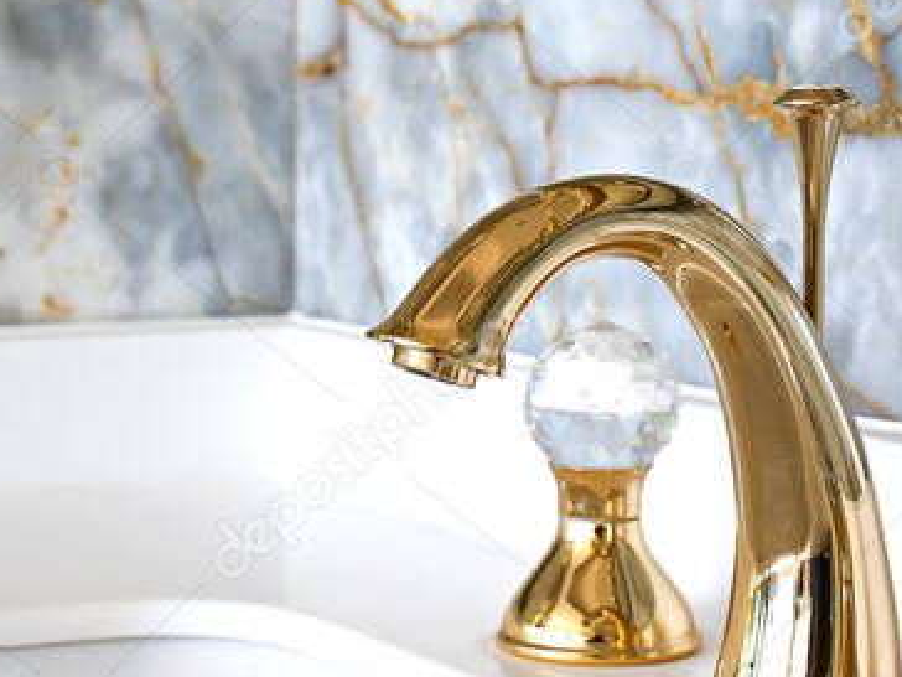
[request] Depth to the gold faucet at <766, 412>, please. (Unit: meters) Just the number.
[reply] 0.867
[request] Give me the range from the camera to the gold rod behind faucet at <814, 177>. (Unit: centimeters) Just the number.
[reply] 89.2
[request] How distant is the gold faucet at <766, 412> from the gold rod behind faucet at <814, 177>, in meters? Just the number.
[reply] 0.067
